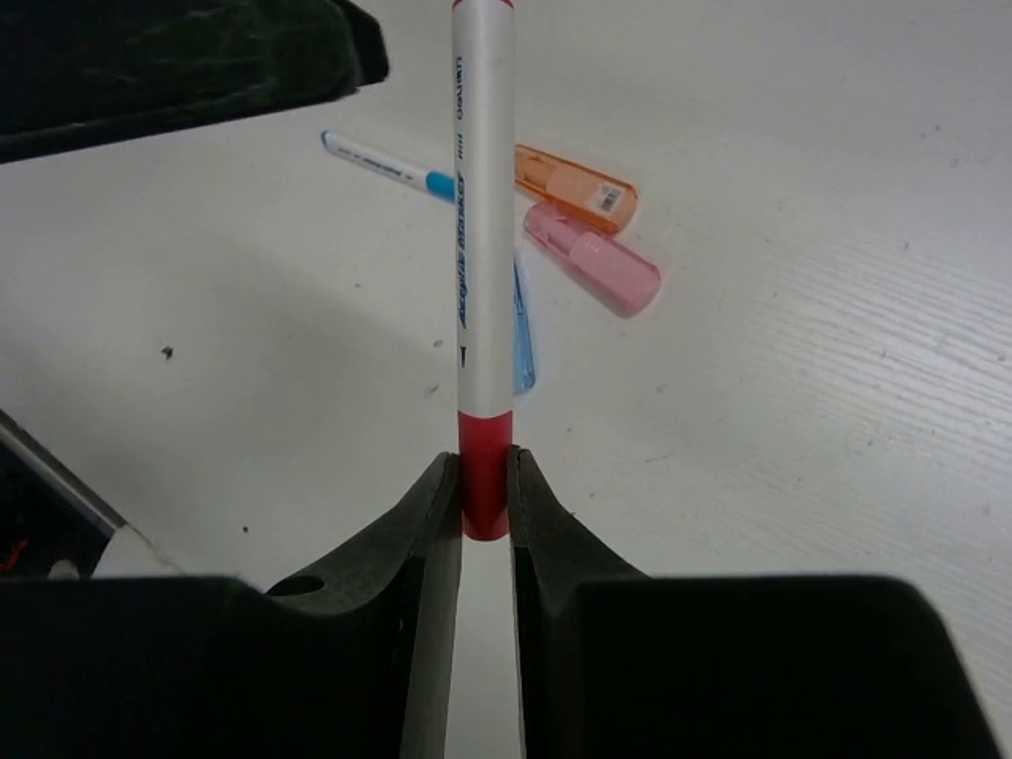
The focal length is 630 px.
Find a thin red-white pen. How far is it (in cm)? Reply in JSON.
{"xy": [494, 275], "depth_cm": 13.4}
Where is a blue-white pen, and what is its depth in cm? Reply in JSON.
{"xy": [399, 169], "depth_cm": 38.5}
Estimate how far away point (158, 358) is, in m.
0.437
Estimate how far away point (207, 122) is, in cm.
9.5
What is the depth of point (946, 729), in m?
0.029
